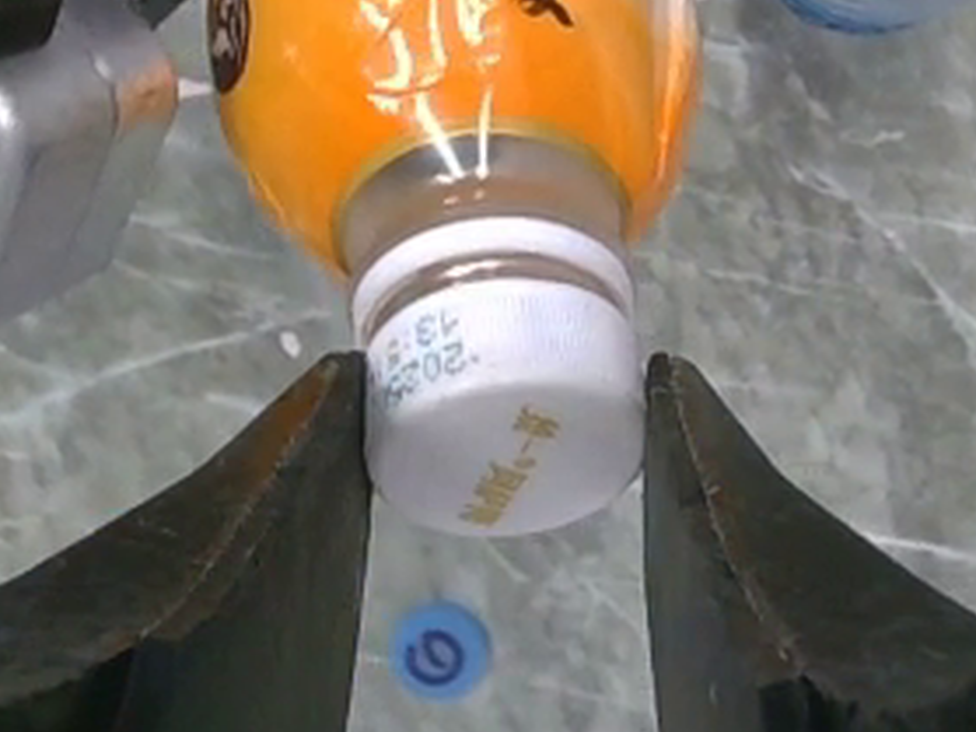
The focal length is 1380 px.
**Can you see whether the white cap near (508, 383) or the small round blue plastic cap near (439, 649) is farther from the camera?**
The small round blue plastic cap

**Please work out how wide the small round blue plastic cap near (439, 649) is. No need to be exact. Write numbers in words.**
Thirty-two millimetres

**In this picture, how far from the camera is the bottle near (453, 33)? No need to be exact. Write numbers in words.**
One hundred fifty-two millimetres

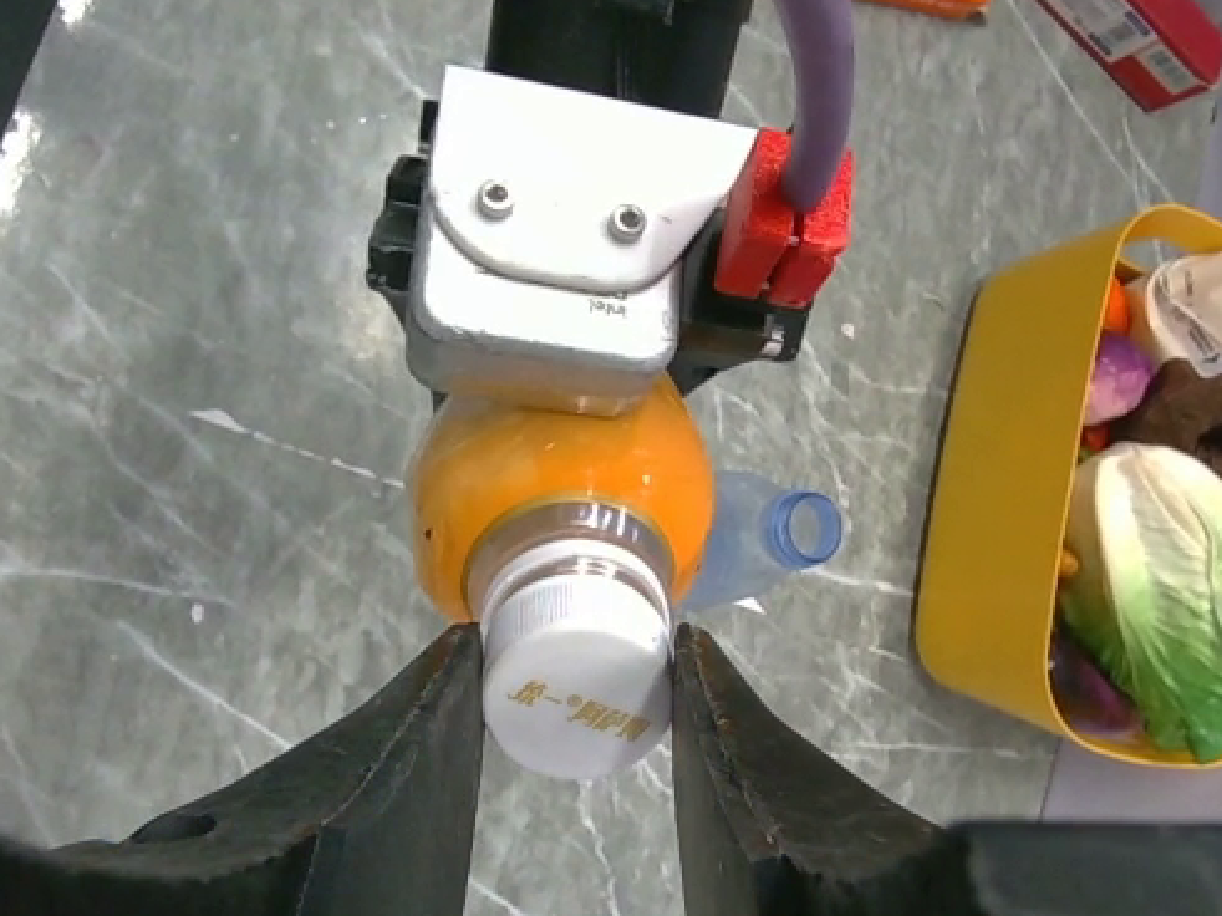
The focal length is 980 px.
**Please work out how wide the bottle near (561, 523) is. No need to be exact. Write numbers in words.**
Fifty millimetres

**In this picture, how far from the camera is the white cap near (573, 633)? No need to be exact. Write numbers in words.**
One hundred thirty-eight millimetres

